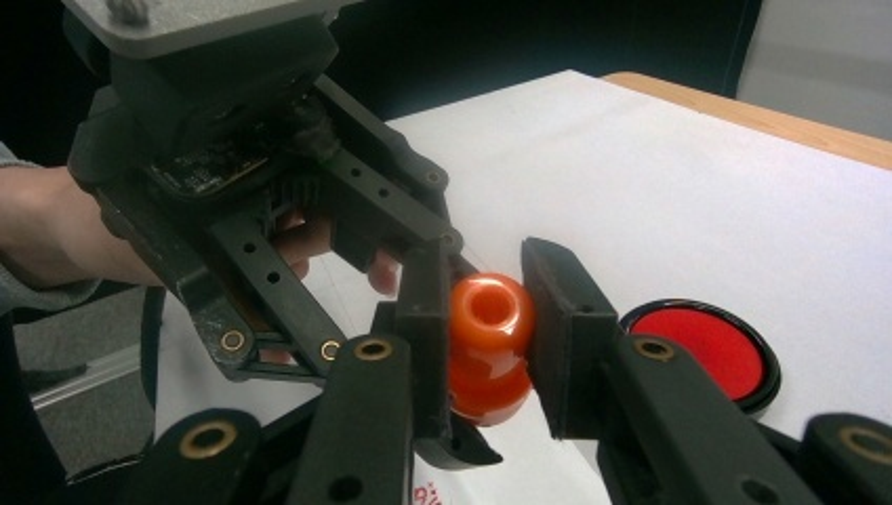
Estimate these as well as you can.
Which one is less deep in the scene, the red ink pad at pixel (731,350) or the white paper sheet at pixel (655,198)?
the red ink pad

